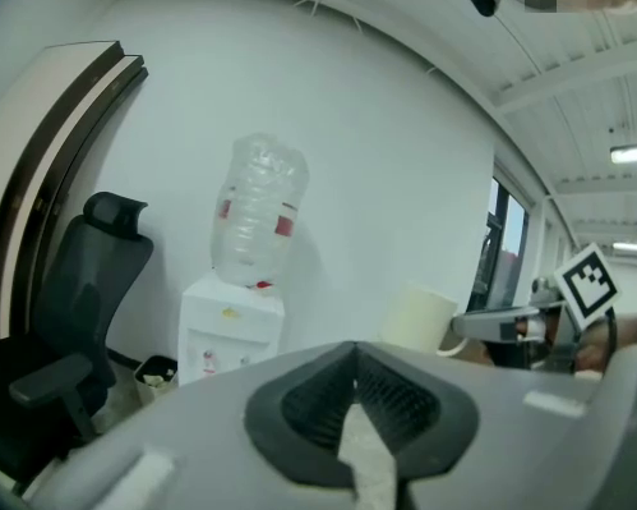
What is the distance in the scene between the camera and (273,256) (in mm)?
599

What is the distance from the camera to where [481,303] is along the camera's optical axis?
1.779 meters

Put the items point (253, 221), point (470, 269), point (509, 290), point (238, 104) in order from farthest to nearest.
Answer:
point (509, 290) > point (470, 269) > point (238, 104) > point (253, 221)

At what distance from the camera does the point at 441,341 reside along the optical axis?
0.204 meters

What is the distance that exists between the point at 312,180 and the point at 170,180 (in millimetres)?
727

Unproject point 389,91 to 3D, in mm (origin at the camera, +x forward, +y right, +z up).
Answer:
(1011, 457, 1126)

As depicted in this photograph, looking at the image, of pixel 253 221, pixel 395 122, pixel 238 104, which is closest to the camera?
pixel 253 221

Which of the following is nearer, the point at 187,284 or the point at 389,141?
the point at 187,284

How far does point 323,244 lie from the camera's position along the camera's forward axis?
3.336ft

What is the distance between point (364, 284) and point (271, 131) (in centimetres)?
99.2

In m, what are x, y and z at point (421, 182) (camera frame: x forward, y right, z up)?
(1.119, 0.682, 0.490)

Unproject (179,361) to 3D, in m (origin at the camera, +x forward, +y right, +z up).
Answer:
(0.478, -0.418, -0.311)

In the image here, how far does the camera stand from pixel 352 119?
98.4 cm

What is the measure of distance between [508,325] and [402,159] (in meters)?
1.215

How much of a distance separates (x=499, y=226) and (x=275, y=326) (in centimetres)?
264.6

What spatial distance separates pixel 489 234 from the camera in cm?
178.4

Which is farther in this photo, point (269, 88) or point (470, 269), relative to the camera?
point (470, 269)

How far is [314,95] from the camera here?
923 millimetres

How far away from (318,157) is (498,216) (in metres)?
2.368

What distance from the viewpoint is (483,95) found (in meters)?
0.978

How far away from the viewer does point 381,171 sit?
1.052 metres

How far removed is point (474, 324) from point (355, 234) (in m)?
0.902

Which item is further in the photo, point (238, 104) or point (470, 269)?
point (470, 269)
